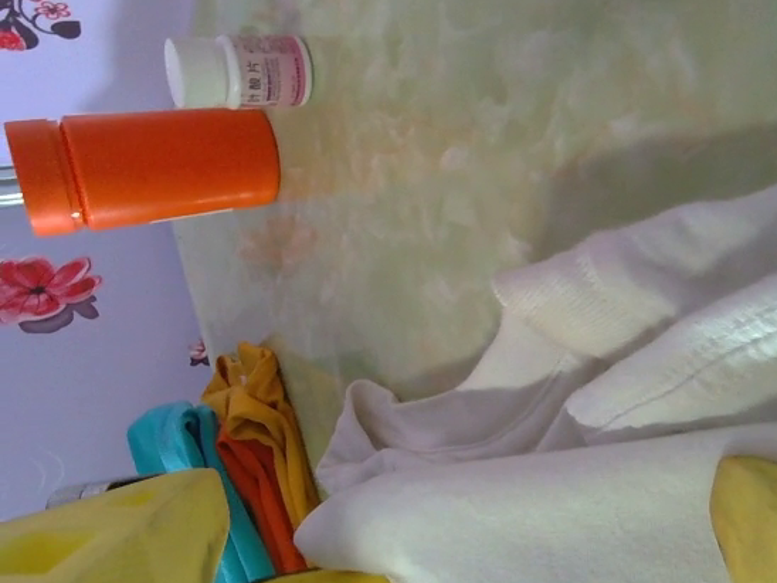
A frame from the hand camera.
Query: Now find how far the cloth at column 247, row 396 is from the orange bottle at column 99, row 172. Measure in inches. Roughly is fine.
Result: 7 in.
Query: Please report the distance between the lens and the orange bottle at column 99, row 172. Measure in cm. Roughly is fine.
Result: 24 cm.
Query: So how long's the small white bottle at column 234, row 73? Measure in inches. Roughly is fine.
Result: 2 in.
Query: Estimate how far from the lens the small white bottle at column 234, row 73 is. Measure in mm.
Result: 209 mm.
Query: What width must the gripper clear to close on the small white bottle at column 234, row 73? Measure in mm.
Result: 27 mm.
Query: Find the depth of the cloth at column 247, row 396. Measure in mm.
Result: 365 mm.
